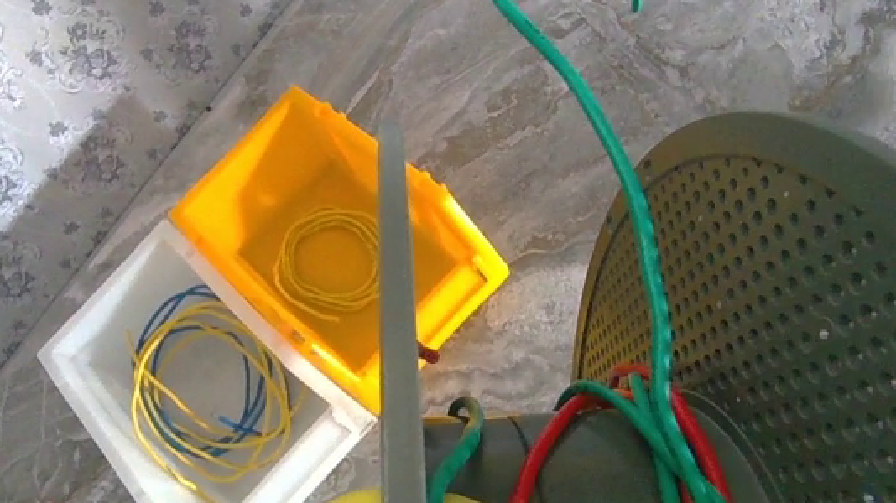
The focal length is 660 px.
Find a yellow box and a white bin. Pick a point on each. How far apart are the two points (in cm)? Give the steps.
Yellow box: at (306, 163), depth ≈ 47.5 cm
White bin: at (86, 361), depth ≈ 42.7 cm
Difference in the image plane ≈ 19.4 cm
Depth difference = 47.5 - 42.7 = 4.8 cm
Distance = sqrt(difference in the image plane^2 + depth difference^2) = sqrt(19.4^2 + 4.8^2) = 20.0 cm
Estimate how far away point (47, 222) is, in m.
0.51
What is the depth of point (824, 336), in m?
0.10
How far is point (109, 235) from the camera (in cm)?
54.2
